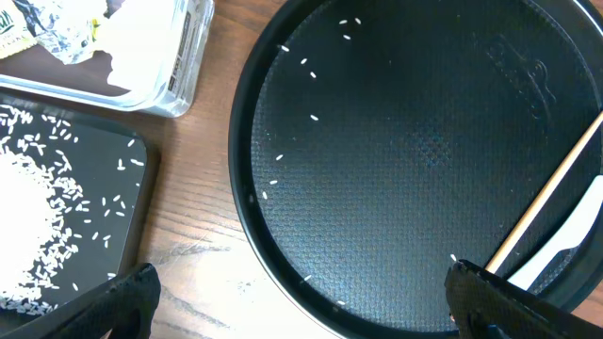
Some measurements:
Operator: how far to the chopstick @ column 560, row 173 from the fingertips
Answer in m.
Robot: Around 0.300 meters, I'd say.
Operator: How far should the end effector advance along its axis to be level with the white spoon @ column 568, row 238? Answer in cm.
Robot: About 14.9 centimeters.
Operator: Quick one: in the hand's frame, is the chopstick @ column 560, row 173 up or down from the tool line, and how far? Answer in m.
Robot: The gripper's vertical error to the chopstick @ column 560, row 173, expressed in its own frame, is 0.053 meters down.
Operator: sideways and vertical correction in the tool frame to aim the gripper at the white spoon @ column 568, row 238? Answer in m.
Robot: It's 0.241 meters to the right and 0.105 meters down.
